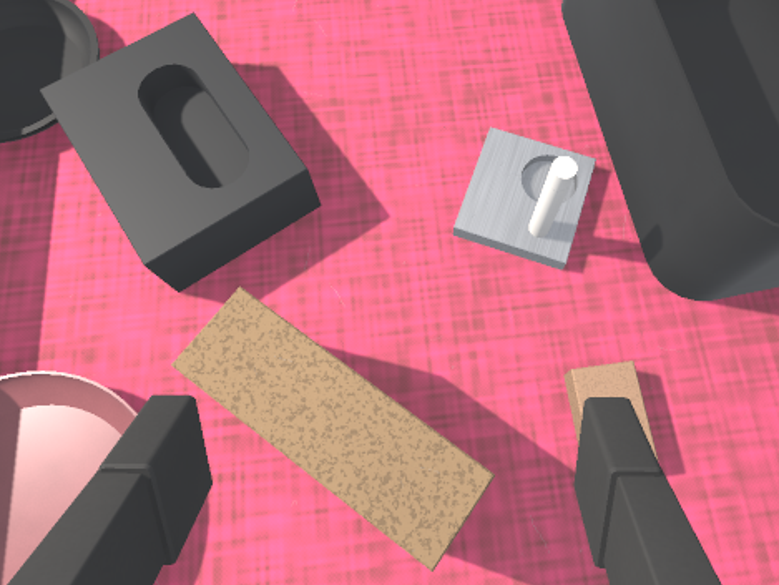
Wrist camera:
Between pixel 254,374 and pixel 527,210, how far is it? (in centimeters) 18.3
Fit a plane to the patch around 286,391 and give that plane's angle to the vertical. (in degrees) 90
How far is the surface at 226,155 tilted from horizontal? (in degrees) 0
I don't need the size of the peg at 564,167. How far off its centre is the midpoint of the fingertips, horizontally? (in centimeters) 15.0
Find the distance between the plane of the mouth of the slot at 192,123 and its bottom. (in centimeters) 2.0
